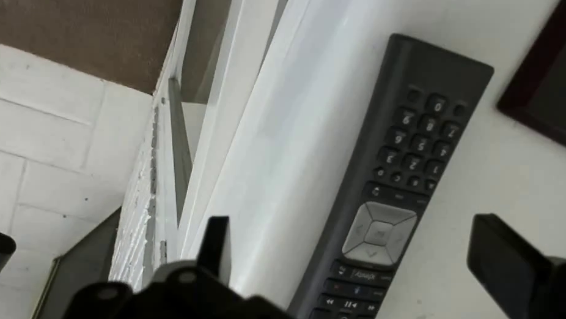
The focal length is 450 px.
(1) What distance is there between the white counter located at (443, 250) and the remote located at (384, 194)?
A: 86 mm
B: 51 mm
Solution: A
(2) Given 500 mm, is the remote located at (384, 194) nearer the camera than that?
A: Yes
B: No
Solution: A
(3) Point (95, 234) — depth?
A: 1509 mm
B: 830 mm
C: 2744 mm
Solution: A
